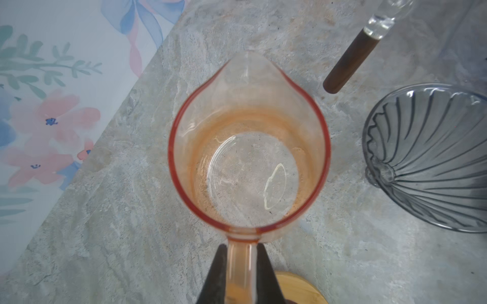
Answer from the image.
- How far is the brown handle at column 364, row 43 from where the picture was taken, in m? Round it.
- About 0.17 m.
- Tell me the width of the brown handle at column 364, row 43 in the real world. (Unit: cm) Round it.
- About 2 cm.
